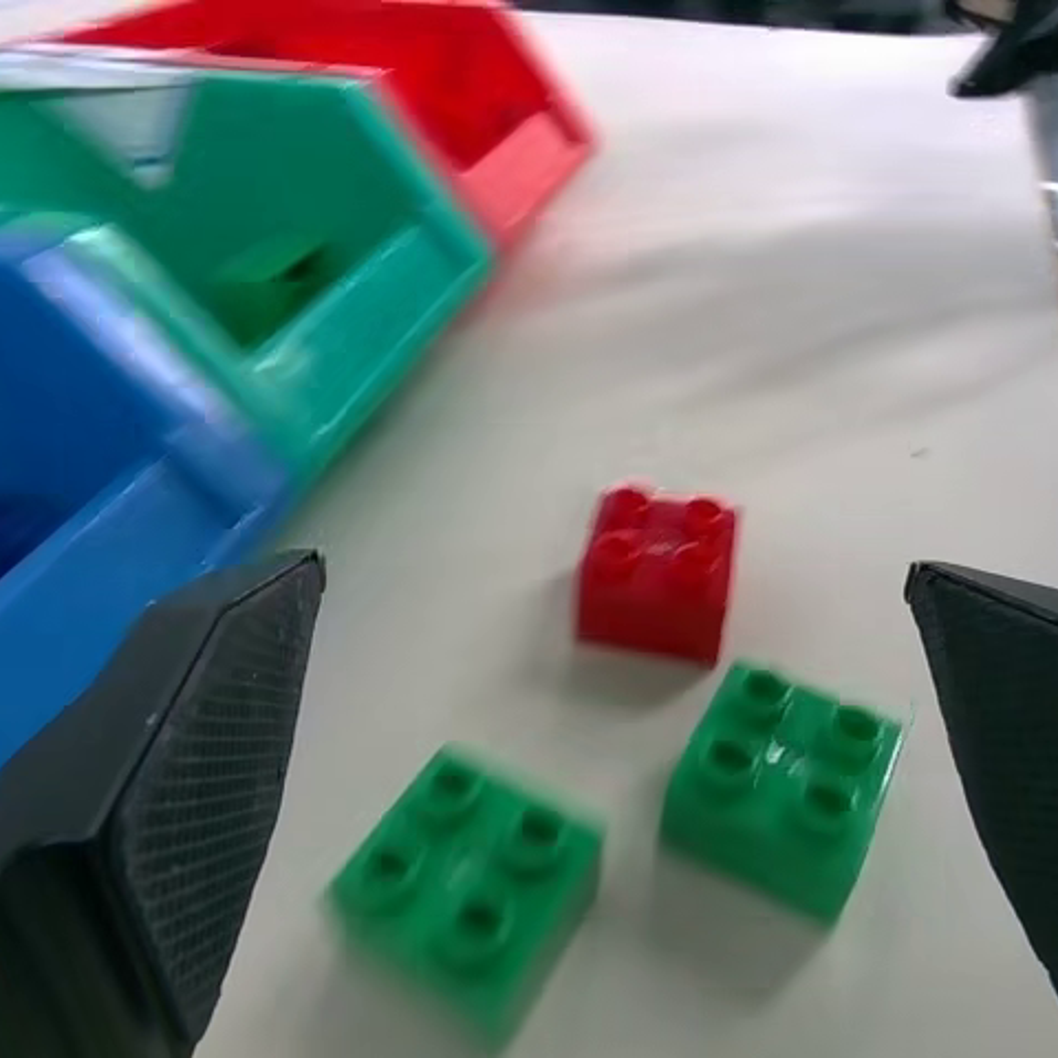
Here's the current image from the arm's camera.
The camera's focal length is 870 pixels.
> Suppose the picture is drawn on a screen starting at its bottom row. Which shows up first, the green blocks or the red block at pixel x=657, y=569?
the green blocks
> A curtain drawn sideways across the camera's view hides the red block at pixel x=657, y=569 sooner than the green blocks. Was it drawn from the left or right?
right
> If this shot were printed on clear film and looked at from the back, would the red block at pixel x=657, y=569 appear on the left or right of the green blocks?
left
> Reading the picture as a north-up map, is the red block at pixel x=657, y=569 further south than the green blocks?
no
